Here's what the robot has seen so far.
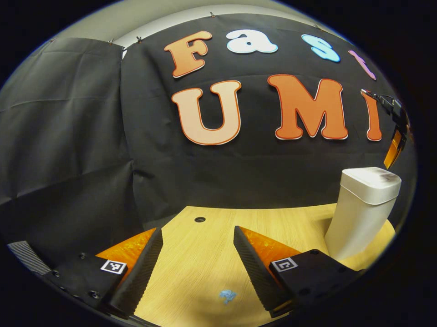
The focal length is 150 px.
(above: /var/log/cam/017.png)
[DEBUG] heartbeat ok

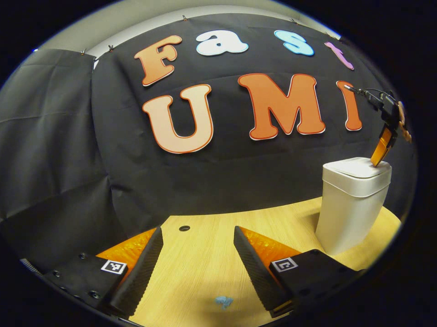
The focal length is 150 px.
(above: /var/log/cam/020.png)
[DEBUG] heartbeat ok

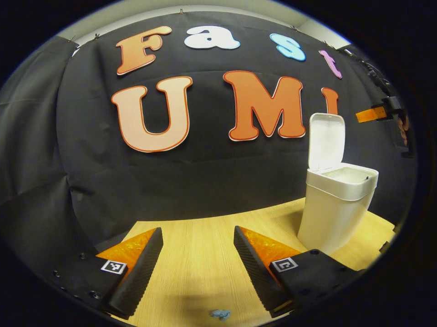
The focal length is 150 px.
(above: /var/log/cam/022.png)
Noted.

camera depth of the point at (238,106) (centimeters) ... 50.7
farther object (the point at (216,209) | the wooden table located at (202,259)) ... point at (216,209)
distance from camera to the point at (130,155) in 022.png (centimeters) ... 50.0
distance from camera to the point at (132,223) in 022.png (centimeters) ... 57.1
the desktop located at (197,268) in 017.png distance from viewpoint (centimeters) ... 32.9
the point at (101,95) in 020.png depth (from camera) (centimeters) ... 48.5
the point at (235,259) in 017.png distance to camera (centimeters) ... 37.0
